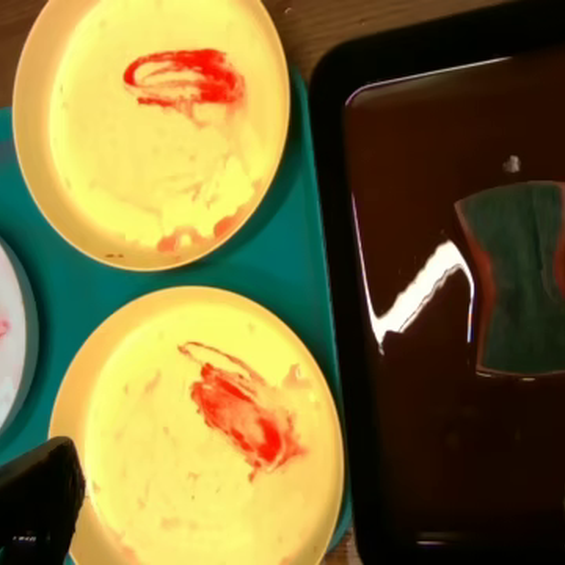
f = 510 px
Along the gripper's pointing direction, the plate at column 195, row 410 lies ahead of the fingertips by 6.7 inches.
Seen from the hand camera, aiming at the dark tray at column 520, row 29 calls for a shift up.
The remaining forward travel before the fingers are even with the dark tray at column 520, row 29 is 8.2 inches.
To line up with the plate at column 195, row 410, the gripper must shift left.
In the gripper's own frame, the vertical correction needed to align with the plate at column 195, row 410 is 4.9 inches down.
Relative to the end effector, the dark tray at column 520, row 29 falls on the right.
